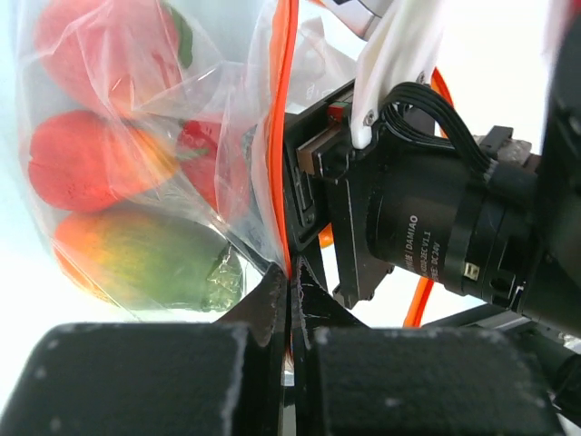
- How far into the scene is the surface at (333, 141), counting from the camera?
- Approx. 11.7 cm.
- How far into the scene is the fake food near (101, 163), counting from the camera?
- Approx. 22.4 cm.
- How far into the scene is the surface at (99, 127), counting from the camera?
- Approx. 22.5 cm.
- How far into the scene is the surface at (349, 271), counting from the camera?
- Approx. 14.8 cm.
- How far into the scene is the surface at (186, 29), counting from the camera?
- Approx. 24.3 cm.
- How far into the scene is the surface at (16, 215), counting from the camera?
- Approx. 21.9 cm.
